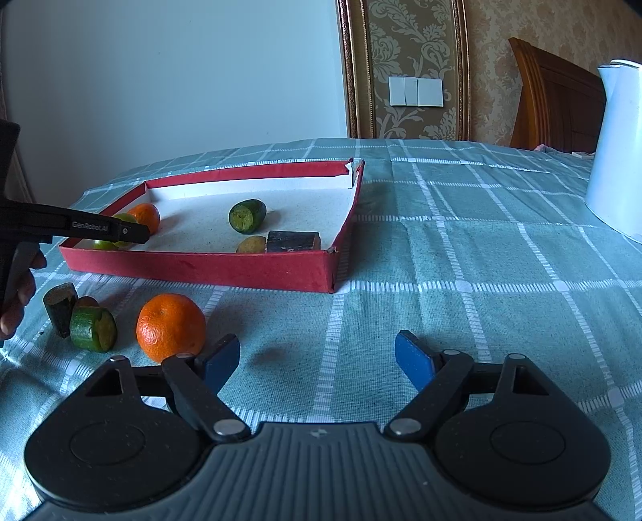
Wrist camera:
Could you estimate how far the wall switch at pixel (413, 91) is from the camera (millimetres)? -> Roughly 738 millimetres from the viewpoint.
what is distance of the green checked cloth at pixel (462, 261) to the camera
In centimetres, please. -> Its depth is about 22.3 centimetres.
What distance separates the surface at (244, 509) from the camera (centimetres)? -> About 3.4 centimetres from the camera.
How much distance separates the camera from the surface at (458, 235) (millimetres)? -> It's roughly 254 millimetres from the lens.
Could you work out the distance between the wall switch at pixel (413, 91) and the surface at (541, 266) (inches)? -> It's about 29.3 inches.
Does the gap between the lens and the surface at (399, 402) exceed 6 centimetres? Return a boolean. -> true
